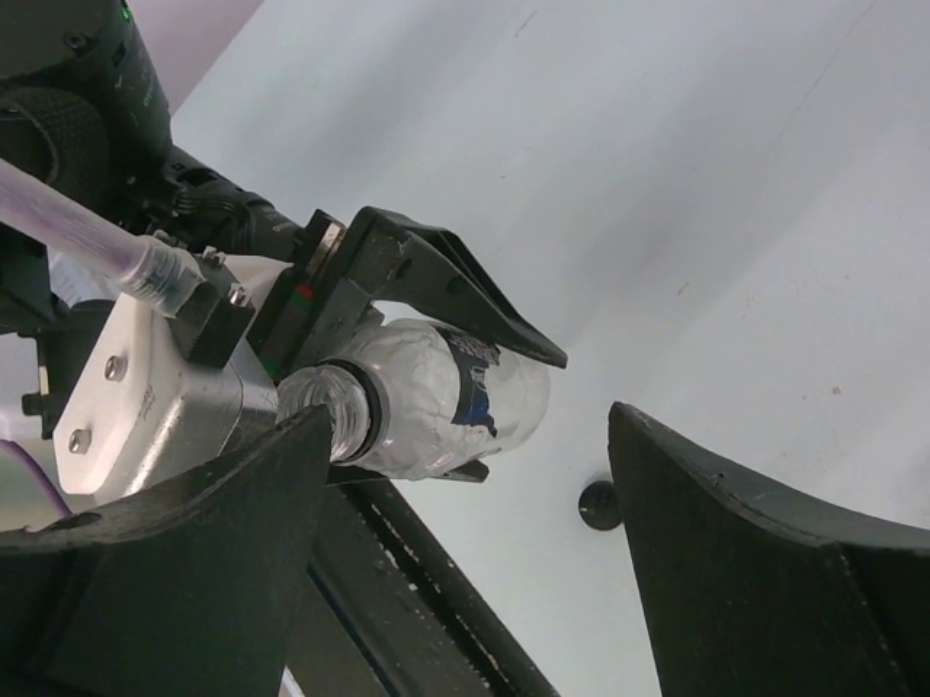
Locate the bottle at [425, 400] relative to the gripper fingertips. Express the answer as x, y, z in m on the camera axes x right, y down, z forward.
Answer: (-0.014, -0.001, 0.038)
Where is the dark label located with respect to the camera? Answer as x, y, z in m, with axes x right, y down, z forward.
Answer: (0.000, 0.001, 0.211)
